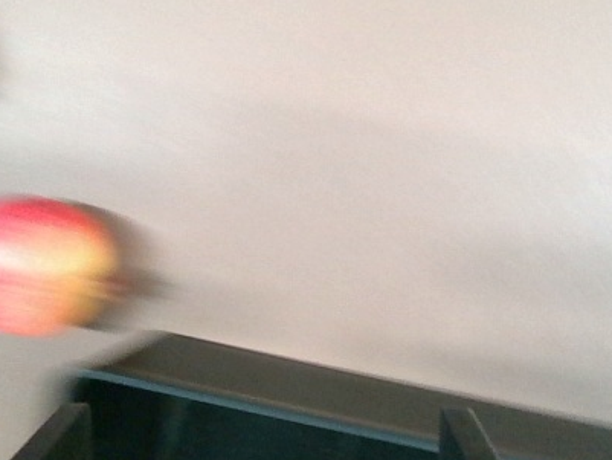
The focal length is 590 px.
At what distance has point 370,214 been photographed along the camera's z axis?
349 mm

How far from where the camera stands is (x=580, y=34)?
33.1cm

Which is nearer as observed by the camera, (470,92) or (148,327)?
(470,92)

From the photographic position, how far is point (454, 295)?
1.147ft

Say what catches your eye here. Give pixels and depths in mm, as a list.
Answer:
- box (344, 388): 314 mm

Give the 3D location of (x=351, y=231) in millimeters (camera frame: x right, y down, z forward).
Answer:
(27, 1, 350)

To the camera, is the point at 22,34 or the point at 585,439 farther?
the point at 22,34

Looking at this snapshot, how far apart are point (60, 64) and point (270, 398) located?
0.770 ft

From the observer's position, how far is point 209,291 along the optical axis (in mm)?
359

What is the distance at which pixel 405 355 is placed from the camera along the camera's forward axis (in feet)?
1.165

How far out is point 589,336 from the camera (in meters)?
0.346

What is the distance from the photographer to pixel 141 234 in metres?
0.359

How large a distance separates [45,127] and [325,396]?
0.231 m

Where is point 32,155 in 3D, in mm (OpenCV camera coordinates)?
(-167, -46, 358)

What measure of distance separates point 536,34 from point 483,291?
150 millimetres

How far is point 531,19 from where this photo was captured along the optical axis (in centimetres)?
33.2

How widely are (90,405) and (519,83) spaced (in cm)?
29.5

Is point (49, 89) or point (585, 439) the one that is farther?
point (49, 89)
